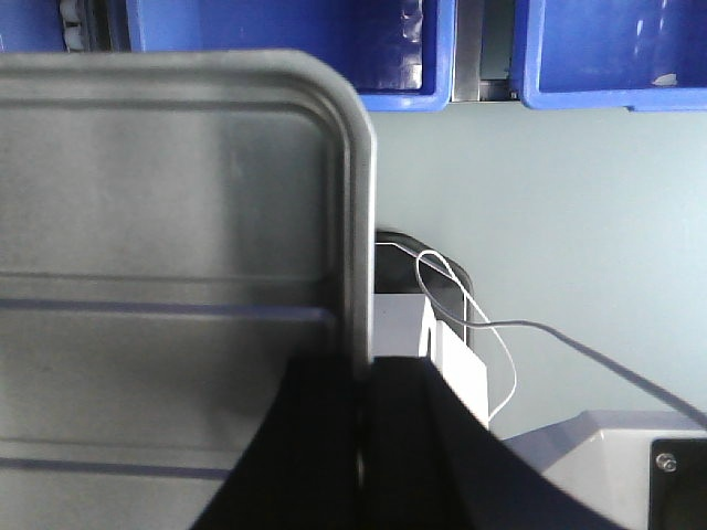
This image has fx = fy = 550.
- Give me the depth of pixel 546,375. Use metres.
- 1.353 metres.
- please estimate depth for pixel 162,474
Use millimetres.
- 145 millimetres.
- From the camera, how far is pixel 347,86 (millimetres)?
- 111 millimetres.
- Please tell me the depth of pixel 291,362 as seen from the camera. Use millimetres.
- 118 millimetres.
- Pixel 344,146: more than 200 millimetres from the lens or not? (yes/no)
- No.
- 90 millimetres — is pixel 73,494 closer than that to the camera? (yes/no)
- No.
